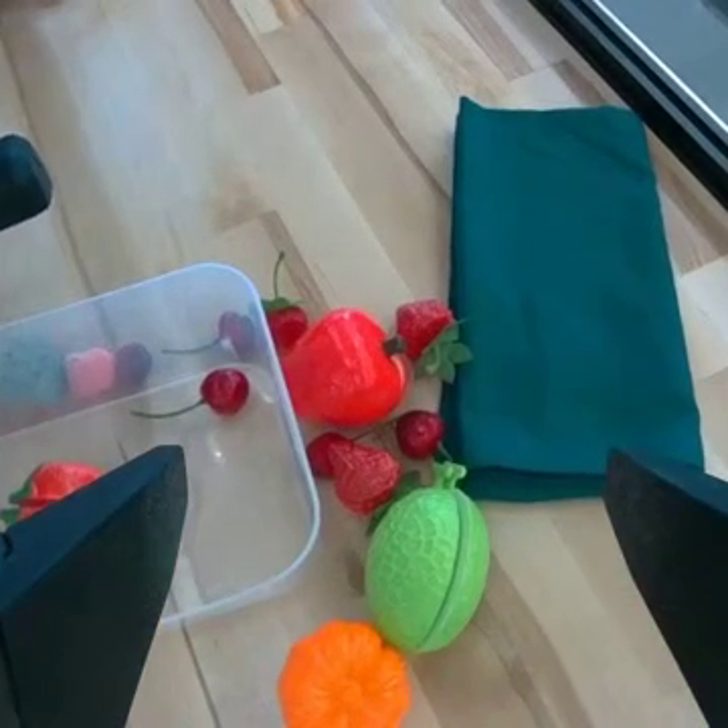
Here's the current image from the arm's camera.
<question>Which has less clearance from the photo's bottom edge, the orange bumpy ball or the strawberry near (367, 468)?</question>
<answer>the orange bumpy ball</answer>
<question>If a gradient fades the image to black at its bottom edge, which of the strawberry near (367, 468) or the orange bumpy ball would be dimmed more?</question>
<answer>the orange bumpy ball</answer>
